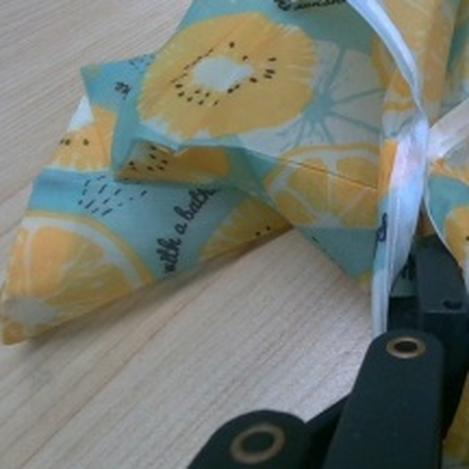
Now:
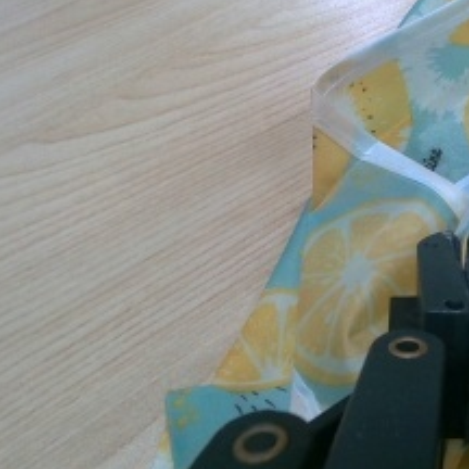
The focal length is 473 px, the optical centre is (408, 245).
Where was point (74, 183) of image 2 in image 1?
[27, 10]
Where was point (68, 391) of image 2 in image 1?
[41, 123]
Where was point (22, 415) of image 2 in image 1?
[10, 140]
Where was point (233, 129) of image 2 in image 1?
out of view
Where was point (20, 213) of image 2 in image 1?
out of view
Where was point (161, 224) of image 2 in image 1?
[98, 25]
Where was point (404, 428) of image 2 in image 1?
on the gripper
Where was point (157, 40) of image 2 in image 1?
out of view
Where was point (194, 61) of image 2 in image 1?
out of view
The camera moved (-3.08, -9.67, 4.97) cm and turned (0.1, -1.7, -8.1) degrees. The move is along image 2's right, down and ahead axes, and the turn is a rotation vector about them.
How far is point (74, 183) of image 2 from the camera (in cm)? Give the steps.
Same point in image 1: (27, 10)
Lens distortion: too large to triangulate
Estimated depth ≈ 14.6 cm
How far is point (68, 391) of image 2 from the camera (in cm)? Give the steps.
Same point in image 1: (41, 123)
Lens distortion: too large to triangulate
Estimated depth ≈ 11.8 cm
